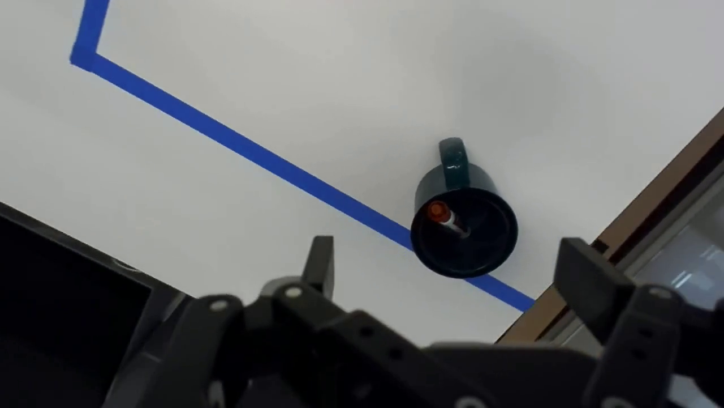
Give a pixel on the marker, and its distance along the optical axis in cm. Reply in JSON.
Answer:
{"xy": [439, 212], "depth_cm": 38.3}

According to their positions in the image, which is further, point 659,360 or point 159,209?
point 159,209

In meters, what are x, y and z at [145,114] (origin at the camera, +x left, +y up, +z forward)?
(0.259, 0.108, 0.489)

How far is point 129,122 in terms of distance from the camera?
1.626ft

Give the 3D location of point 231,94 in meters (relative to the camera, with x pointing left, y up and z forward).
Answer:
(0.151, 0.126, 0.469)

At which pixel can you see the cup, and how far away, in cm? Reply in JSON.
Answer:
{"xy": [431, 184], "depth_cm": 43.0}

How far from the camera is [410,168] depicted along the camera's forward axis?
483 millimetres

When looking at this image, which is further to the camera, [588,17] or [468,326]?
[468,326]

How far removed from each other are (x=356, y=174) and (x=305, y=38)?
0.519 ft

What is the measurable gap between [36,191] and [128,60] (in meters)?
0.239

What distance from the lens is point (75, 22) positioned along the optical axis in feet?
1.487

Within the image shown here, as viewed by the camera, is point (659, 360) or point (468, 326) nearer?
point (659, 360)

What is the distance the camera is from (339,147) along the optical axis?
48.2 cm

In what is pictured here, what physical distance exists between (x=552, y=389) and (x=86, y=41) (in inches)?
21.94

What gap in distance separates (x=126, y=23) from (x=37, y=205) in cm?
29.1

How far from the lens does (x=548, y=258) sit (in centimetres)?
51.3

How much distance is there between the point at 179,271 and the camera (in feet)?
1.915

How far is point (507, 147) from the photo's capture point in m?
0.461

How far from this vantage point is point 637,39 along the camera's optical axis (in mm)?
402
